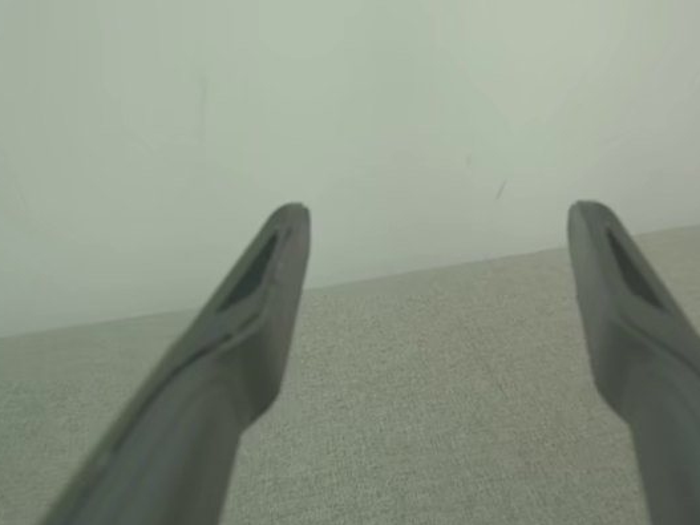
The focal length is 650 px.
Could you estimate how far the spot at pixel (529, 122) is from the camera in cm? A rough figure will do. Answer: 62 centimetres
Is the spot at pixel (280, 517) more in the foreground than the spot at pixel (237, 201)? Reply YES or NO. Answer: YES
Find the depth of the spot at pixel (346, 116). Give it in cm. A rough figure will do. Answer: 60 centimetres
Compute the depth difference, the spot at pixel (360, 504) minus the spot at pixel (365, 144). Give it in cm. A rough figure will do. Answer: -32 centimetres
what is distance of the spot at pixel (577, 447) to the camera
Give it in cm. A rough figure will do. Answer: 30 centimetres
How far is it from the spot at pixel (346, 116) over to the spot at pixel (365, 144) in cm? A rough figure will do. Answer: 3 centimetres
